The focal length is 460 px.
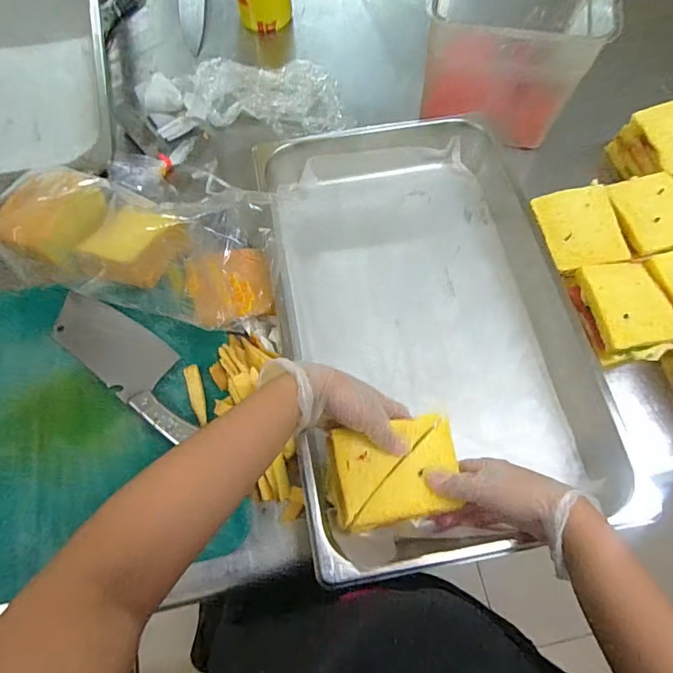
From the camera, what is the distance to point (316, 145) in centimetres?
62.3

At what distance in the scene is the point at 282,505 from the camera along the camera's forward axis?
0.476 metres

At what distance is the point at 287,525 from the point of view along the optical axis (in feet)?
1.553

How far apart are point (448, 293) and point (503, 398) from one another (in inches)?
5.88

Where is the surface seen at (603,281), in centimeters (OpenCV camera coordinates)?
(29.6, -6.1, 50.7)

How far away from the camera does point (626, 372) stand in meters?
0.560

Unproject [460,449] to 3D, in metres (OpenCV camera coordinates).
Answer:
(0.139, 0.127, 0.513)

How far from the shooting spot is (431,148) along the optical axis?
650 mm

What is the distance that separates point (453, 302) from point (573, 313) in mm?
137

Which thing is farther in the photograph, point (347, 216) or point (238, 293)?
point (347, 216)

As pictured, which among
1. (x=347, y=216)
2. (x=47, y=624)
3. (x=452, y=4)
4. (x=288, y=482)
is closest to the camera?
(x=47, y=624)

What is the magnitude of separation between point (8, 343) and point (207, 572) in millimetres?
352

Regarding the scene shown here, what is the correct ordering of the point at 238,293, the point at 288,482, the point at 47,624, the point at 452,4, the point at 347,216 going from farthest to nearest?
the point at 452,4 → the point at 347,216 → the point at 238,293 → the point at 288,482 → the point at 47,624

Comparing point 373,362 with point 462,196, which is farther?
point 462,196

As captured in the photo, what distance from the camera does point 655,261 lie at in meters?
0.531

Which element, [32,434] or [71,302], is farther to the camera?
[71,302]

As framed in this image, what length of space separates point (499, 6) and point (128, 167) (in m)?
0.608

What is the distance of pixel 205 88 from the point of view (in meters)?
0.707

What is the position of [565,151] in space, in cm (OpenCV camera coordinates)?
(61.0, -49.2, 121.9)

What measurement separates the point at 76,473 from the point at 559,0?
0.897m

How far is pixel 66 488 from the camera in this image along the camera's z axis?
473 mm

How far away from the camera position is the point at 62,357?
1.746ft

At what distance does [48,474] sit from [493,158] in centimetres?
65.0
